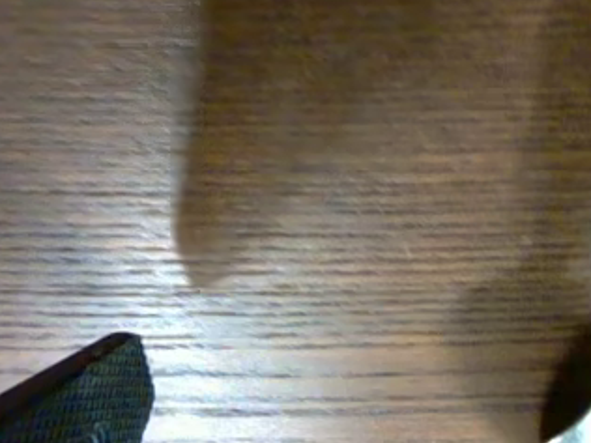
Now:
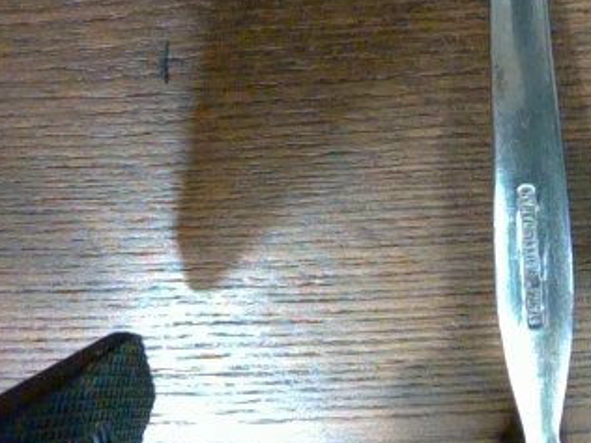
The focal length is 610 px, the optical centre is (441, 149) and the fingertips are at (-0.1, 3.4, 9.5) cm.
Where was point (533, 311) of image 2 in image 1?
out of view
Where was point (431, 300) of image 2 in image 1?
[506, 216]
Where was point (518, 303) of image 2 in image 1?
out of view
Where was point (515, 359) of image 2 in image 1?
out of view
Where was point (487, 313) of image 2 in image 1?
[565, 230]
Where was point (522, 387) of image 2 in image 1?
out of view
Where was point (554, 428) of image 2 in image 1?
out of view
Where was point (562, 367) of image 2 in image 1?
out of view
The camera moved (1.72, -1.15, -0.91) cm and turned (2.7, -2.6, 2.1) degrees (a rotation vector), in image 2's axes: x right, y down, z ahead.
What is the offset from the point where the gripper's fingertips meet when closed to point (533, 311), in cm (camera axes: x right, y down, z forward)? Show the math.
Match in image 1: out of view, so can't triangulate
Estimated depth ≈ 9.5 cm
Right of the camera = (x - centre x) × depth / focal length = (533 - 441) × 9.5 / 610 = 1.4 cm
Down from the camera = (y - centre y) × depth / focal length = (311 - 149) × 9.5 / 610 = 2.5 cm
Offset = (right, down, depth) - fingertips = (1.4, 2.5, 9.5) - (-0.1, 3.4, 9.5) = (1.5, -0.9, 0.0) cm
Between the fingers? yes
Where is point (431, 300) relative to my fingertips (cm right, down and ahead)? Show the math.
Match in image 1: (506, 216)
Lens distortion: small
Without the rotation = (506, 216) rotated by (-2.7, 2.6, -2.1) degrees = (538, 243)
Shift in x = 538 - 431 = 107 px
Pixels from centre = 538 - 441 = 97 px
Depth = (focal length × move right - pixels from centre × move ahead) / shift = (610 × 1.72 - 97 × (-0.91)) / 107 = (1049.2 - (-88.27)) / 107 = 1137.47 / 107 = 10.6 cm
Right of the camera = (x - centre x) × depth / focal length = (431 - 441) × 10.6 / 610 = -0.2 cm
Down from the camera = (y - centre y) × depth / focal length = (300 - 149) × 10.6 / 610 = 2.6 cm
Offset = (right, down, depth) - fingertips = (-0.2, 2.6, 10.6) - (-0.1, 3.4, 9.5) = (-0.1, -0.8, 1.1) cm
Between the fingers? maybe
